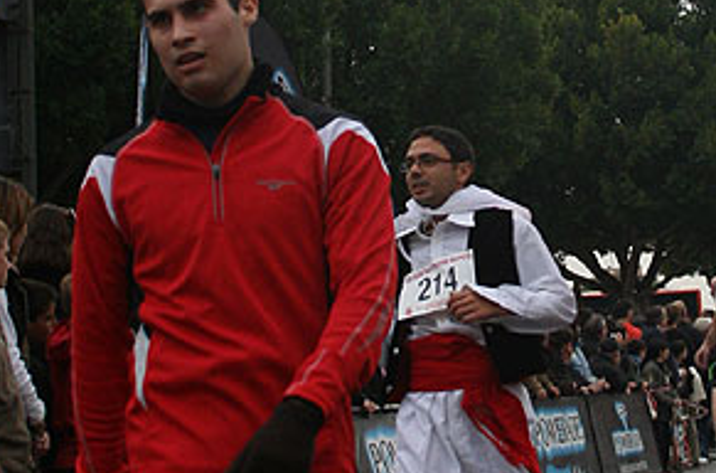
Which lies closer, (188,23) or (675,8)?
(188,23)

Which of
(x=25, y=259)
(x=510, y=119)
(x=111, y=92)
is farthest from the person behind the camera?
(x=510, y=119)

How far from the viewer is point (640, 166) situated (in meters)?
52.4

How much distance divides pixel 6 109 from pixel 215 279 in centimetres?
881

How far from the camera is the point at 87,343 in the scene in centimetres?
393

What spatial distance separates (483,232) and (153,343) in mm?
3244

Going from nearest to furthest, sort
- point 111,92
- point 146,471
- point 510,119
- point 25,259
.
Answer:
point 146,471
point 25,259
point 111,92
point 510,119

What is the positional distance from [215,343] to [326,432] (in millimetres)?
274

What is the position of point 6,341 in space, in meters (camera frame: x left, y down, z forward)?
(1.41, 0.42, 7.81)

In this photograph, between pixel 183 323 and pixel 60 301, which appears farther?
pixel 60 301

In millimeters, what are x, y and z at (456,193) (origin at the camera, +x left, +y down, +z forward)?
(-369, -162, 7154)

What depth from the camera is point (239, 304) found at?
3718mm

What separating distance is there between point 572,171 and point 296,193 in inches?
1939

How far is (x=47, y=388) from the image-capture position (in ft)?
27.6

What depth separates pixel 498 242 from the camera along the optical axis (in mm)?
6882

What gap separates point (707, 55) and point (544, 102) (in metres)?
8.16

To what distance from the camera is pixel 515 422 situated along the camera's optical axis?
7.00 metres

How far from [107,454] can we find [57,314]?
15.8 ft

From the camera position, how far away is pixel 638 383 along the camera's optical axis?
2180cm

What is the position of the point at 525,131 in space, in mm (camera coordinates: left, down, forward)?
(-3804, -2384, 43296)

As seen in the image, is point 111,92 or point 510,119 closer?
point 111,92

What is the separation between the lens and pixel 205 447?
11.9 ft

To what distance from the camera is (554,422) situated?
18066 millimetres
